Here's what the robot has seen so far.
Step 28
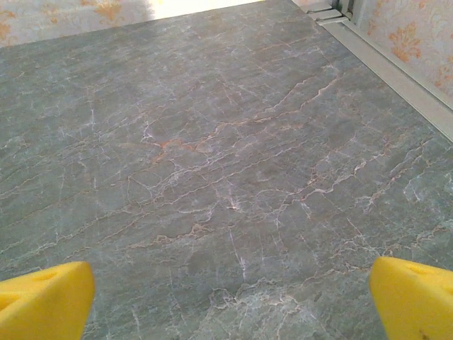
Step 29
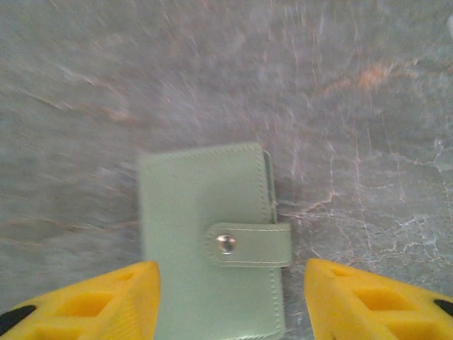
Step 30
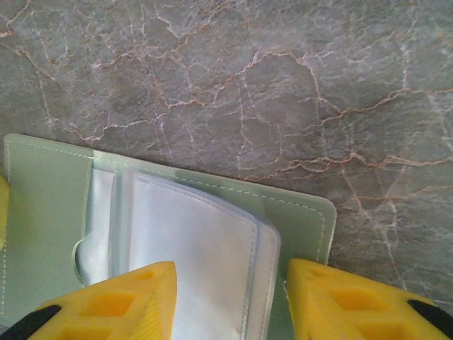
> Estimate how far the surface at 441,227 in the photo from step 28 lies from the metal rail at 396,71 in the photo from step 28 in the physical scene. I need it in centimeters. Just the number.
19.8
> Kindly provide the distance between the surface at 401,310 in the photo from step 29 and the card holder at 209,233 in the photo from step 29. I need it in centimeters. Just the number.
11.5
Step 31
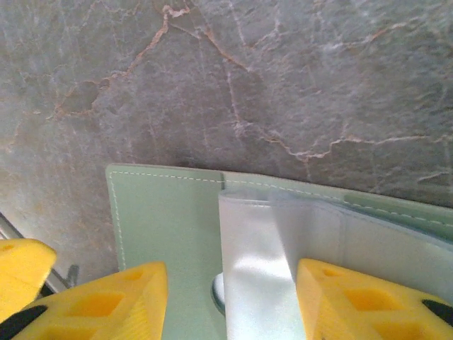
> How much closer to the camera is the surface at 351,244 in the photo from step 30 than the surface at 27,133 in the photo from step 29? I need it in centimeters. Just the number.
10.1
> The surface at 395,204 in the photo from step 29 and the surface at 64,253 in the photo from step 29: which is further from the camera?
surface at 64,253 in the photo from step 29
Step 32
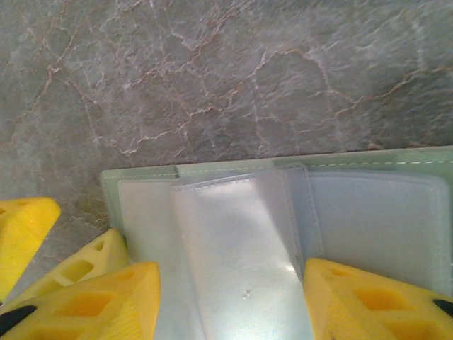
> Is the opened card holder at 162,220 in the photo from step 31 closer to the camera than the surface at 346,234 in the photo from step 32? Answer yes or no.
no
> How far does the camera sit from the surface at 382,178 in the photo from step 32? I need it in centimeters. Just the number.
7.9
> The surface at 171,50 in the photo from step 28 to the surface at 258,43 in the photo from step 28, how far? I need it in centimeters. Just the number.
10.4
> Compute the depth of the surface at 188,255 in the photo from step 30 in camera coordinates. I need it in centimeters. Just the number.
11.3
